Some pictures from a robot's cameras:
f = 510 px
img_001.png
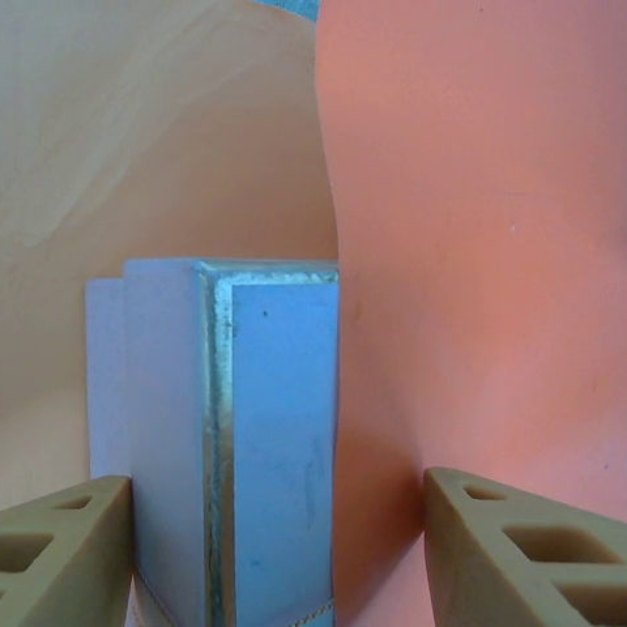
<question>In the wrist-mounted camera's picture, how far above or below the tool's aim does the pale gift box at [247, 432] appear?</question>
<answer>3.1 centimetres up.</answer>
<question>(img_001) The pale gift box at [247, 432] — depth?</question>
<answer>~6.3 centimetres.</answer>
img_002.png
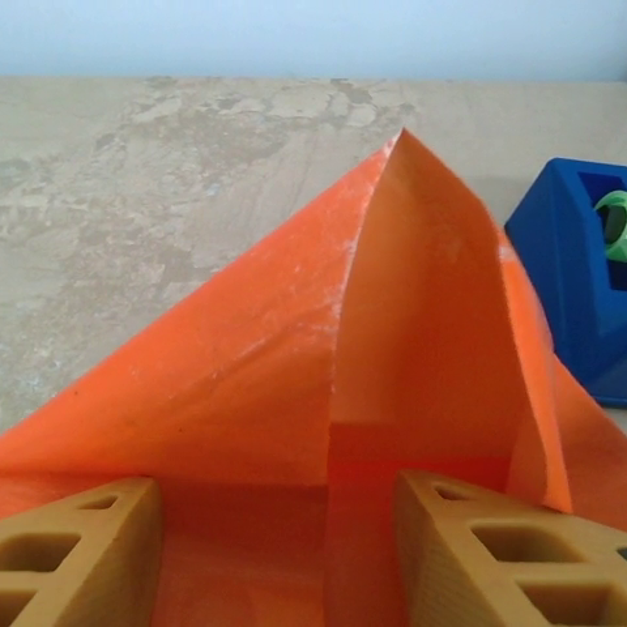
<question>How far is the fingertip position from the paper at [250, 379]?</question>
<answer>~2.7 centimetres.</answer>
